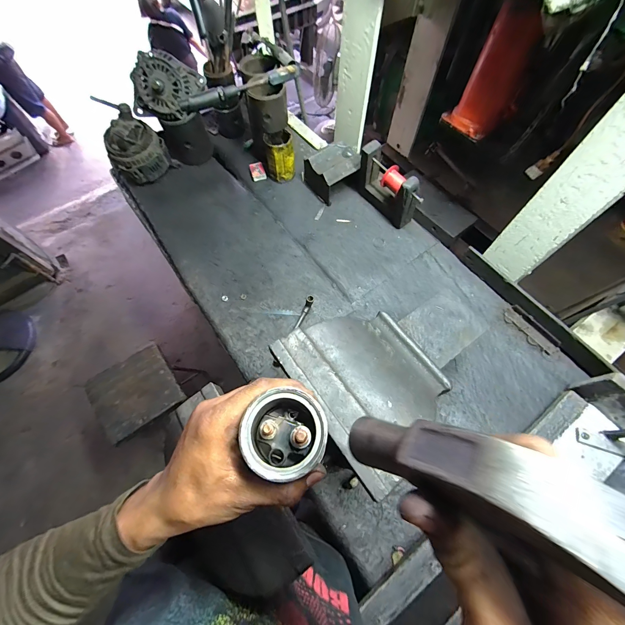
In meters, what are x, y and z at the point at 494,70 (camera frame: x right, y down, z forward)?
(0.412, -0.548, 0.656)

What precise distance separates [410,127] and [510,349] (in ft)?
3.086

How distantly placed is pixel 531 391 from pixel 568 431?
3.47 inches

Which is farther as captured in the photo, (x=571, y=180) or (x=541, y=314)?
(x=541, y=314)

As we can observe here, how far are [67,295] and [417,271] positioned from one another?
1.960m

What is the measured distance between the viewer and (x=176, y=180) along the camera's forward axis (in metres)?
0.886

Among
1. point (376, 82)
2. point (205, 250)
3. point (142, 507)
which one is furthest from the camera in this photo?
point (376, 82)

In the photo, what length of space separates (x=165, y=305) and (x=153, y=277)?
18.3 cm

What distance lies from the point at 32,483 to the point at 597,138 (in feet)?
7.181

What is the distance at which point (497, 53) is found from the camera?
0.631 meters

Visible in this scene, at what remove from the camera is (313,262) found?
72.3 cm

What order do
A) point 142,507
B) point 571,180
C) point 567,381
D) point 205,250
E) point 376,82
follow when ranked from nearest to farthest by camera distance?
point 142,507, point 571,180, point 567,381, point 205,250, point 376,82

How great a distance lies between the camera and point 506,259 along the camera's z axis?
2.481 feet

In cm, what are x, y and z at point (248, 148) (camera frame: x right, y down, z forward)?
(-20.2, -51.2, 90.6)

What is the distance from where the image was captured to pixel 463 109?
2.439 feet

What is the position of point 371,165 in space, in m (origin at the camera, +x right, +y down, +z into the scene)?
(0.147, -0.366, 0.723)

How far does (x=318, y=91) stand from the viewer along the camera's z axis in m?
1.985

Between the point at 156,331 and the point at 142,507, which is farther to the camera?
the point at 156,331

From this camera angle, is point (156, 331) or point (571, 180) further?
point (156, 331)

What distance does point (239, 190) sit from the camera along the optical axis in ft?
2.755

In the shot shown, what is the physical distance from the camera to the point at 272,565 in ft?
0.847

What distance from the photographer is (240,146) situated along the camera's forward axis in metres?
0.922

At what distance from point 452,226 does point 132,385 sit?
117.7 cm
